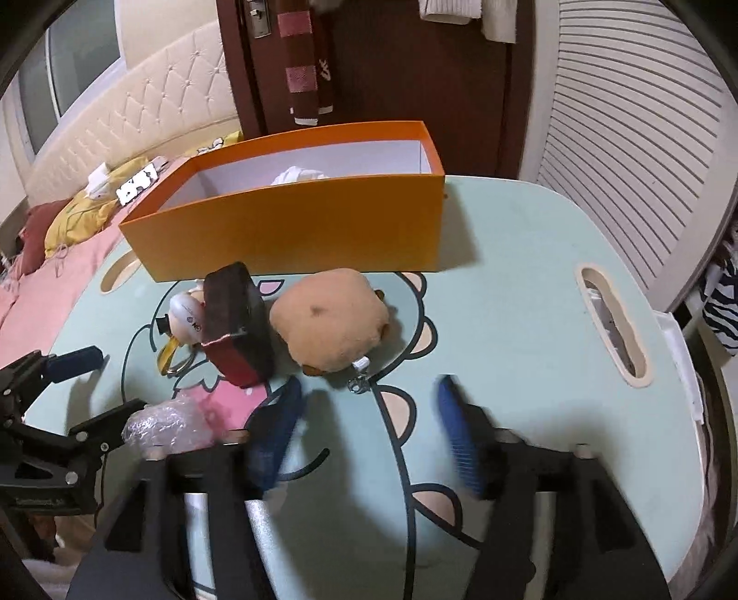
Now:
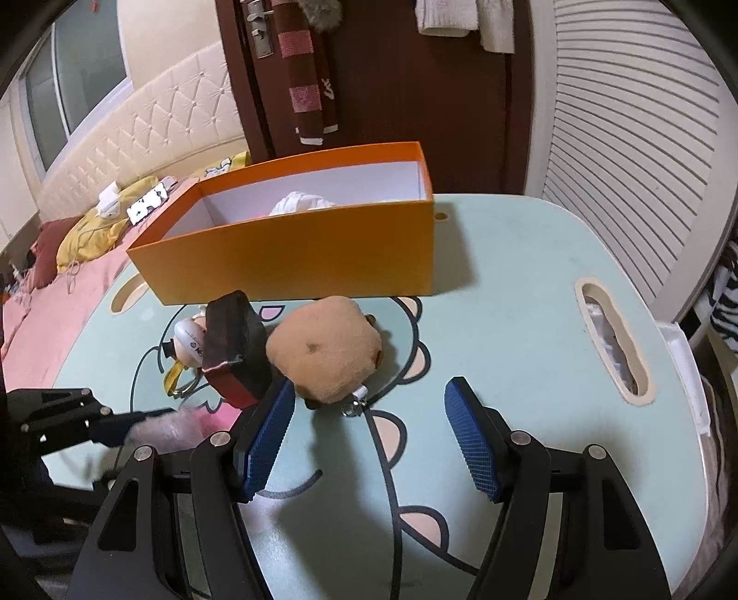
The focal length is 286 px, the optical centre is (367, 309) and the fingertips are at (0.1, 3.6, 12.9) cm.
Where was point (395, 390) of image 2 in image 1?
[403, 365]
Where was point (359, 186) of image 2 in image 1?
[360, 162]
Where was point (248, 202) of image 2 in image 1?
[245, 176]
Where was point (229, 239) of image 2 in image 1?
[228, 210]
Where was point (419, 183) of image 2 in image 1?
[421, 161]
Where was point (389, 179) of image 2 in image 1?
[391, 156]
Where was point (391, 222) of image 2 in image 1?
[401, 192]
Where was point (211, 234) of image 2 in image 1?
[209, 205]
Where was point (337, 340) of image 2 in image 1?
[344, 311]
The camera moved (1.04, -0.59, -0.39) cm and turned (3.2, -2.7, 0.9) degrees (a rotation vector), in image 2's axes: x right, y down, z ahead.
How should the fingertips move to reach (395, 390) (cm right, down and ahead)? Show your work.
In image 1: (403, 365)
Lens distortion: small
Corrected for the turn = (403, 365) rotated by (-3.2, 2.7, -0.9) degrees = (418, 382)
Parallax in x = 418 − 395 = 23 px
Pixels from centre = 418 − 367 = 51 px
Depth = (focal length × move right − pixels from centre × move ahead) / parallax = (286 × 1.04 − 51 × (-0.39)) / 23 = (297.44 − (-19.89)) / 23 = 317.33 / 23 = 13.8 cm
Right of the camera ≈ 1.4 cm
Down from the camera ≈ 4.1 cm
From the fingertips = (right, down, depth) − fingertips = (1.4, 4.1, 13.8) − (0.1, 3.6, 12.9) = (1.3, 0.5, 0.9) cm
Between the fingers? maybe
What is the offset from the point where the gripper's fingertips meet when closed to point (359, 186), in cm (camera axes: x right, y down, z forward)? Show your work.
In image 1: (360, 162)
Lens distortion: small
Corrected for the turn = (360, 162) rotated by (-3.2, 2.7, -0.9) degrees = (371, 182)
Parallax in x = 371 − 359 = 12 px
Pixels from centre = 371 − 367 = 4 px
Depth = (focal length × move right − pixels from centre × move ahead) / parallax = (286 × 1.04 − 4 × (-0.39)) / 12 = (297.44 − (-1.56)) / 12 = 299 / 12 = 24.9 cm
Right of the camera ≈ -0.8 cm
Down from the camera ≈ -11.4 cm
From the fingertips = (right, down, depth) − fingertips = (-0.8, -11.4, 24.9) − (0.1, 3.6, 12.9) = (-0.9, -15.0, 12.0) cm
Between the fingers? no
